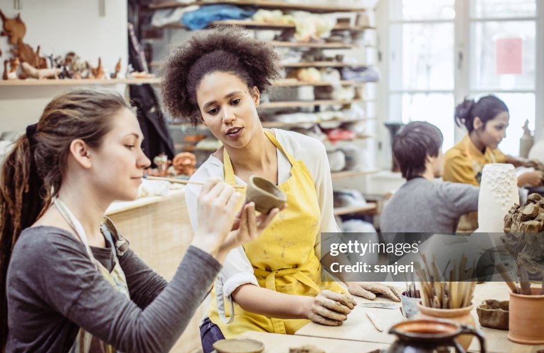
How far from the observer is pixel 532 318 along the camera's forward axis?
5.76 feet

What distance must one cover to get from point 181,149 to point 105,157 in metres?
4.08

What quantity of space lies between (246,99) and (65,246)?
94 cm

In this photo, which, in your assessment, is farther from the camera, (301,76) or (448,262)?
(301,76)

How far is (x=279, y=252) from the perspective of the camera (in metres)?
2.33

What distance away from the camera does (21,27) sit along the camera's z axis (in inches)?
159

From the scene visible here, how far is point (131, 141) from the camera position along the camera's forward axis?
5.63 ft

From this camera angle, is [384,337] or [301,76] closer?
[384,337]

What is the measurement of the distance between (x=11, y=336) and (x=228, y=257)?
78cm

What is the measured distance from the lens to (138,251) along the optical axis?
3.72 m

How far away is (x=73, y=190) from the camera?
1.68 metres

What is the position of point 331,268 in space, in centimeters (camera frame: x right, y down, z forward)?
(19, 29, 245)

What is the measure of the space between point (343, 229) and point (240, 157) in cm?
405

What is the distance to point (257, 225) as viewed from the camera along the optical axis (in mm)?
1780

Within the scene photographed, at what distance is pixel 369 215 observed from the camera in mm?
6595

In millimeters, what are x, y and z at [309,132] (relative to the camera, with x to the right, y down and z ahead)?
(284, -335, 5867)

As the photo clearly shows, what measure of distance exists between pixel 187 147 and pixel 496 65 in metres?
3.05

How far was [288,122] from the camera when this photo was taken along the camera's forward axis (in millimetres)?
5619

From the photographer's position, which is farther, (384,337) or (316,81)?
(316,81)

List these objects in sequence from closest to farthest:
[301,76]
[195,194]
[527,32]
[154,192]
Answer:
[195,194] < [154,192] < [301,76] < [527,32]

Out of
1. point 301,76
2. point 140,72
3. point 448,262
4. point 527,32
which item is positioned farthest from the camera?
point 527,32

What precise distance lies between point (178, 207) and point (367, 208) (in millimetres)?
2644

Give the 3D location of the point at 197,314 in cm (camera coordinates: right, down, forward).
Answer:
(-41, 77, 422)
